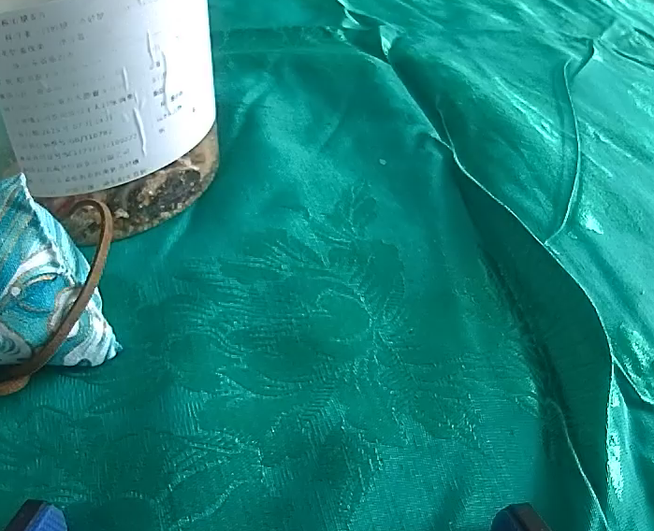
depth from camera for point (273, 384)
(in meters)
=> around 0.131m
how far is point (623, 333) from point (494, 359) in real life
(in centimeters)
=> around 4.5cm
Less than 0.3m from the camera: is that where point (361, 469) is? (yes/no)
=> yes
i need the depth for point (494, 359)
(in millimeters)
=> around 139mm
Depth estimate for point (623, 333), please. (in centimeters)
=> around 14.9cm
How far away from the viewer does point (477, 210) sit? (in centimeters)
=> around 17.7cm
